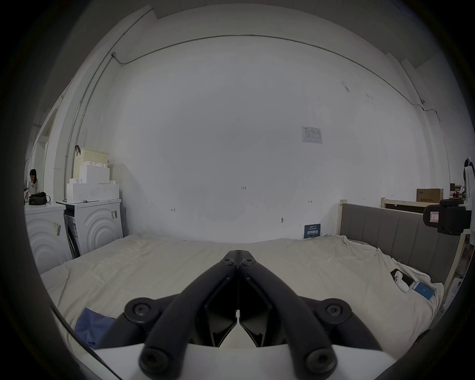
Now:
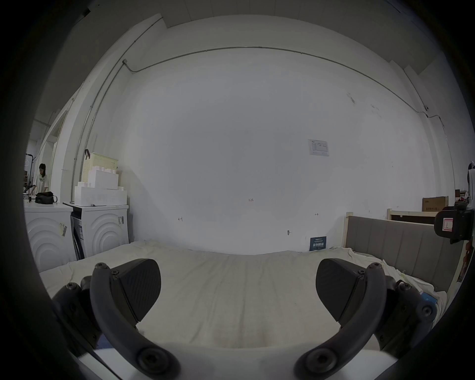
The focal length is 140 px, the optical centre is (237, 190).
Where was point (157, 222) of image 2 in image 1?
[150, 214]
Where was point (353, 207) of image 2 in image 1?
[347, 196]
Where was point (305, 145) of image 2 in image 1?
[298, 133]
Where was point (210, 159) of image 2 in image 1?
[201, 147]
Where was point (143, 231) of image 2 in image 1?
[136, 224]
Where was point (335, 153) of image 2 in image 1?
[329, 141]
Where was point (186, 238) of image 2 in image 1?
[180, 229]
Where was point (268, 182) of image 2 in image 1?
[260, 169]
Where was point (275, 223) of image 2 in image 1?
[269, 211]
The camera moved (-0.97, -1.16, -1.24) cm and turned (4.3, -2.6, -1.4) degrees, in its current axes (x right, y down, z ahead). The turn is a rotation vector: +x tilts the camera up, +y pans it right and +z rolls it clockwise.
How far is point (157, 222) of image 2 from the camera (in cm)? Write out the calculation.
Same point in image 1: (150, 214)
Lens distortion: too large to triangulate
Depth by eye ≈ 123.8 cm
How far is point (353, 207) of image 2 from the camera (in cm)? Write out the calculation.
Same point in image 1: (347, 196)
Lens distortion: too large to triangulate
Depth by eye ≈ 111.9 cm
